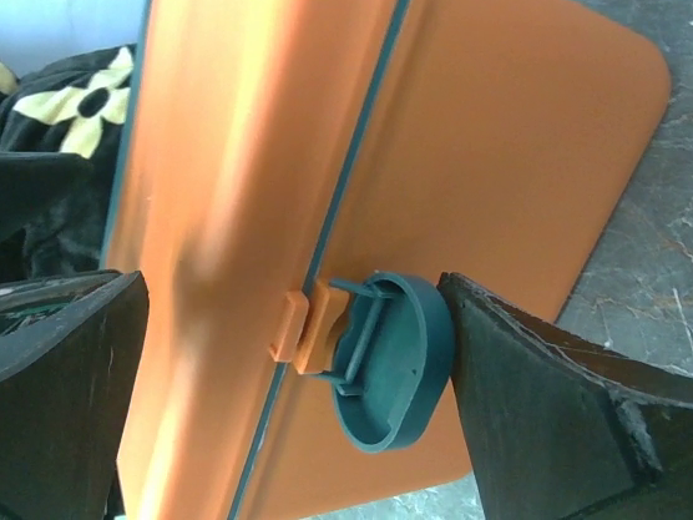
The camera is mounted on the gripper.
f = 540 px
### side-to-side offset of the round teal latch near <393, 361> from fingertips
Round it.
3 centimetres to the right.

